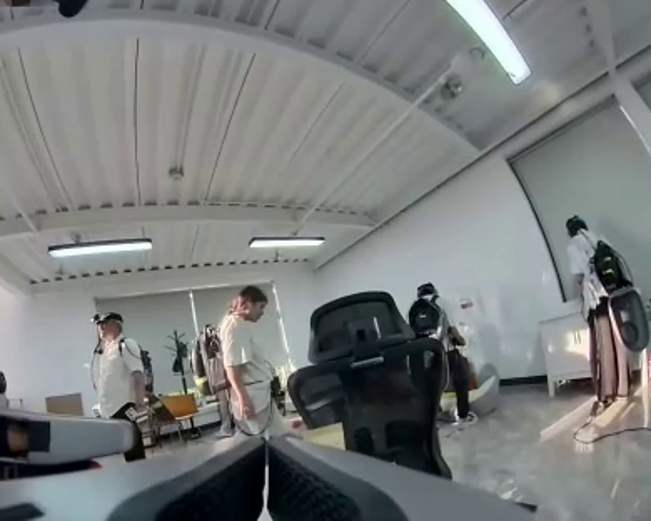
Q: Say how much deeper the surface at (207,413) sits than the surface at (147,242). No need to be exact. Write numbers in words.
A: two feet
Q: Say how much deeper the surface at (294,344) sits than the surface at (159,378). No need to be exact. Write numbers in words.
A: five feet
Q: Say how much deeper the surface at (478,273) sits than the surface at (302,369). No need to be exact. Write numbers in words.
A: eight feet
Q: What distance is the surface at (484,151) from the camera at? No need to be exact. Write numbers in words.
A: ten feet
